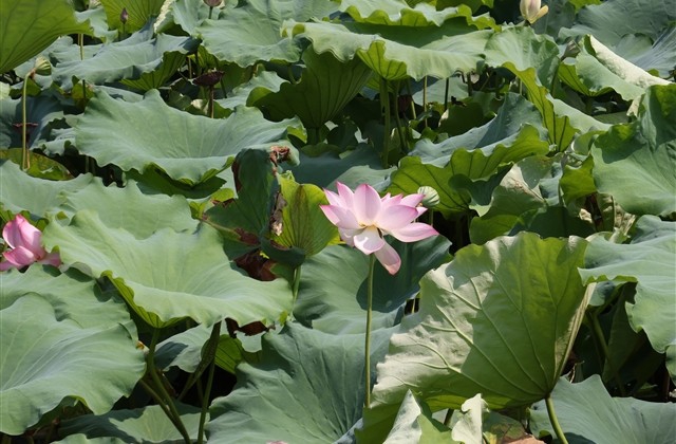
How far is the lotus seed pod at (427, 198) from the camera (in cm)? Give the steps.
Edge pixels: (417, 193), (438, 193)
Actual size ≈ 3.8 cm
Apparent size = 438 − 417 = 21 px
Focal length ≈ 2650 px
Depth = focal length × actual size / apparent size = 2650 × 3.8 / 21 = 479.5 cm
